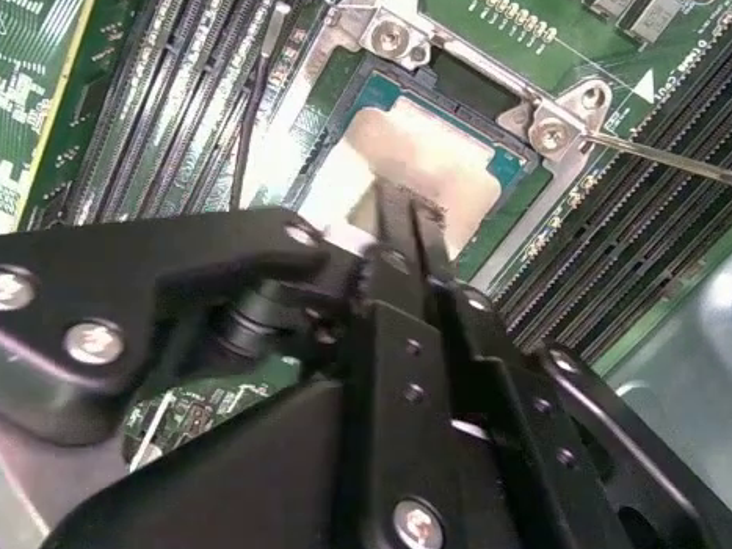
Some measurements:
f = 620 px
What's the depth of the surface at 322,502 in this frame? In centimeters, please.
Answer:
6.8 centimeters.
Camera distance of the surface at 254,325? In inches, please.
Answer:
4.2 inches.
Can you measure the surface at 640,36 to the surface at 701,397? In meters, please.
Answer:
0.095 meters.
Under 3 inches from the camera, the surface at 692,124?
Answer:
Nope.
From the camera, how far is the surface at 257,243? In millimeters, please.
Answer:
102 millimeters.
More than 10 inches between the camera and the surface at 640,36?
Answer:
Nope.
